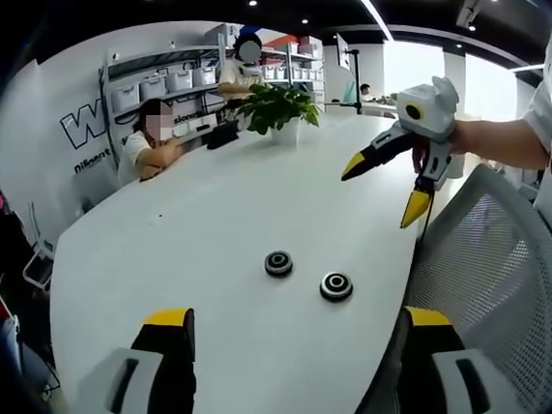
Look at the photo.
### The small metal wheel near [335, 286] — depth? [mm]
Roughly 255 millimeters.

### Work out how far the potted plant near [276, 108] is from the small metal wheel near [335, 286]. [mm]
773 millimeters

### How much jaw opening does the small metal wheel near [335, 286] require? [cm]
Close to 4.2 centimeters.

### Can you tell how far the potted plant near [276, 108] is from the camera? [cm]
Roughly 77.1 centimeters.

